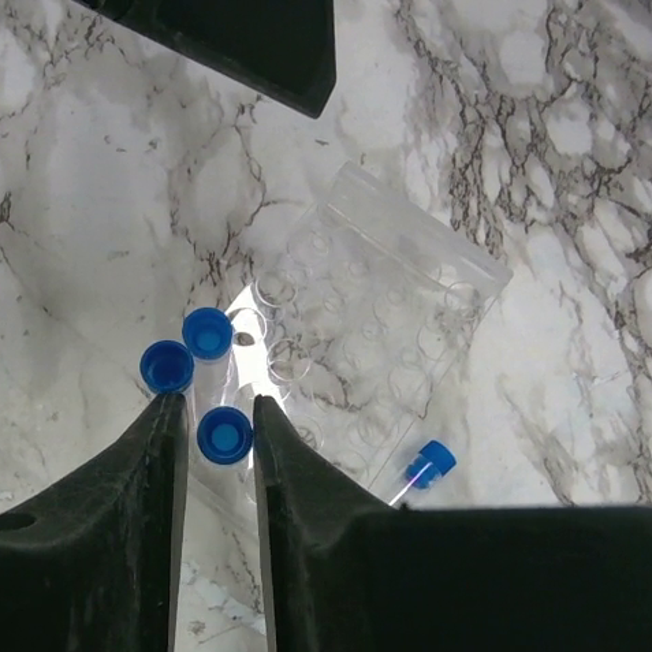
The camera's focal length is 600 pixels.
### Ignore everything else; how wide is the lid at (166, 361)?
1.3 cm

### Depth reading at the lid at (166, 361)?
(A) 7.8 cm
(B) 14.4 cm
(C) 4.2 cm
(B)

